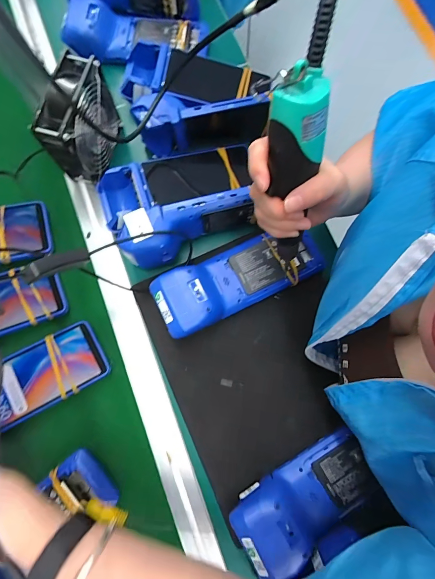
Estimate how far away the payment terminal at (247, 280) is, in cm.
39.5
